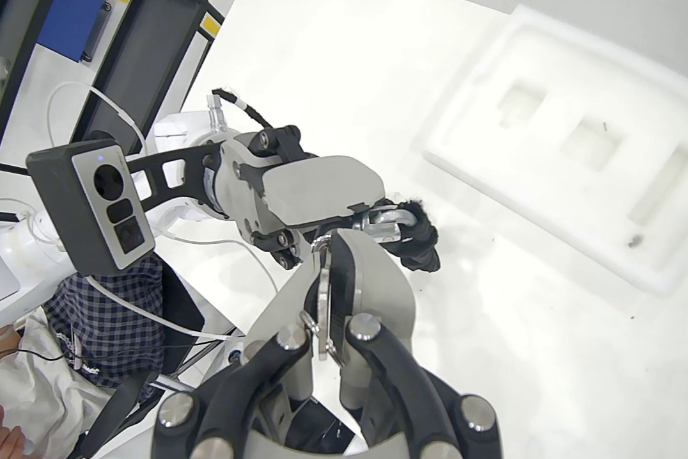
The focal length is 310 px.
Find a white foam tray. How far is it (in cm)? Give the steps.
Pixel: (584, 144)
Edges: (545, 228), (646, 59)
Apparent size = √((646 − 545)² + (228 − 59)²) = 197 px
True size ≈ 21.5 cm
Distance = focal length × true size / apparent size = 310 × 21.5 / 197 = 33.8 cm
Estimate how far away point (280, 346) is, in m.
0.082
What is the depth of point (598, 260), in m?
0.322
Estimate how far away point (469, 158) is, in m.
0.370
